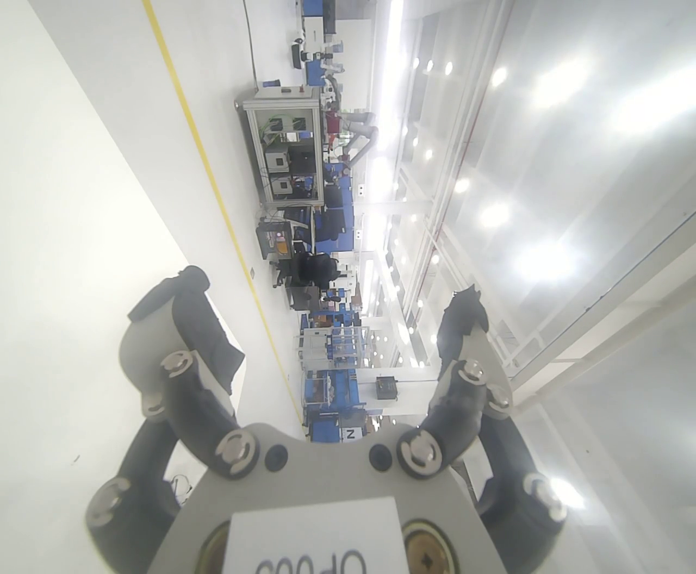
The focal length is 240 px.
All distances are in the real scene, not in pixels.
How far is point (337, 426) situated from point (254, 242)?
523.3 centimetres

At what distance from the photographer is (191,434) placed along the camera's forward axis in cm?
6.7

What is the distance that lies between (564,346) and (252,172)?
530.3 cm

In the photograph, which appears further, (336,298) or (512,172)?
(336,298)

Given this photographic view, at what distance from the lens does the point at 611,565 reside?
3.146 m

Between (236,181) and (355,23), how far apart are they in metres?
4.322

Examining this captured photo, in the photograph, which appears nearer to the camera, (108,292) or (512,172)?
(108,292)

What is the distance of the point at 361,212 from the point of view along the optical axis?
642.8 cm

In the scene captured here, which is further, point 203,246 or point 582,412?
point 582,412

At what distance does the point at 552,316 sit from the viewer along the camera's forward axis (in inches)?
155.61

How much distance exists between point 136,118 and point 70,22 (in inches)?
14.49

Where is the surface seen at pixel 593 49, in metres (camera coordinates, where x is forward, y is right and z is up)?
(3.017, 3.226, 2.935)

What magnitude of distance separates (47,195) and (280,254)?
3.511m

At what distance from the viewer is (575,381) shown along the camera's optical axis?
4090mm

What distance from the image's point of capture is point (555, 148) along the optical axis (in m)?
3.552

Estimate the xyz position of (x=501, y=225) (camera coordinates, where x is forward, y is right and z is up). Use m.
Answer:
(4.598, 3.154, 1.123)

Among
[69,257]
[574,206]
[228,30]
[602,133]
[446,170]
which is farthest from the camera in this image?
[446,170]

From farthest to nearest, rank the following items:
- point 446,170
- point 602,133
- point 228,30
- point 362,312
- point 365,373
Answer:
point 362,312 → point 365,373 → point 446,170 → point 602,133 → point 228,30

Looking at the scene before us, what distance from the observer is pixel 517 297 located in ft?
14.827

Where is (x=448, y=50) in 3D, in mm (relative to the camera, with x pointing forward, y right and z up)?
(5082, 2391, 4913)

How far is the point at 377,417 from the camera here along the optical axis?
6580 millimetres

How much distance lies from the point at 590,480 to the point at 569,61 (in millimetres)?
6120

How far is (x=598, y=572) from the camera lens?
3.240 metres
